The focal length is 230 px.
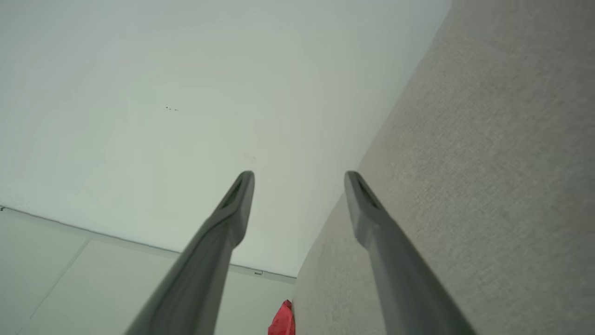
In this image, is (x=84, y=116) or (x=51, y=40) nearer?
(x=51, y=40)

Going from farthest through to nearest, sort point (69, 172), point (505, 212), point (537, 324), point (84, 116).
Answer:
point (69, 172), point (84, 116), point (505, 212), point (537, 324)

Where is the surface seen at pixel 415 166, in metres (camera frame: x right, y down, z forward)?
(0.145, 0.002, 0.273)

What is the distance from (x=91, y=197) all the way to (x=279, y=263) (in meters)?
0.866

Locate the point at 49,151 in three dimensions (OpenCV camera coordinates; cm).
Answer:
(-91.8, -4.6, 79.7)

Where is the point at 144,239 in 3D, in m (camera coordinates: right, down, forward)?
(-0.729, 0.360, 1.071)

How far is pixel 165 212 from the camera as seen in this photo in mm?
938

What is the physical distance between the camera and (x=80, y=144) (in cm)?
76.5

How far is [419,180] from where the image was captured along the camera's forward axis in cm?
25.9

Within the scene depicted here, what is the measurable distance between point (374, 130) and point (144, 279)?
3.568 ft

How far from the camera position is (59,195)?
93.3 centimetres

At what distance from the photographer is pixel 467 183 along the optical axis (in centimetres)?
19.5

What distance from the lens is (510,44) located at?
190 millimetres

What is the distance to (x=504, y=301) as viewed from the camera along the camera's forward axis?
0.470 feet

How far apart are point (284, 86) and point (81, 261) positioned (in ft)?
3.708

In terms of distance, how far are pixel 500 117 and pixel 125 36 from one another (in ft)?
2.505

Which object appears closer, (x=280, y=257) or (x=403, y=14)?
(x=403, y=14)

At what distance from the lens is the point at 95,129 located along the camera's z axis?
0.726m

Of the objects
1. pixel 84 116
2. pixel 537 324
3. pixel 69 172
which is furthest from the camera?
pixel 69 172

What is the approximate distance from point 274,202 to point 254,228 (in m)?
0.188

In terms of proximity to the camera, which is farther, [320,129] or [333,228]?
[320,129]

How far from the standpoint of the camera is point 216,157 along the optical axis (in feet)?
2.454

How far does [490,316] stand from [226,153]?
0.701 m
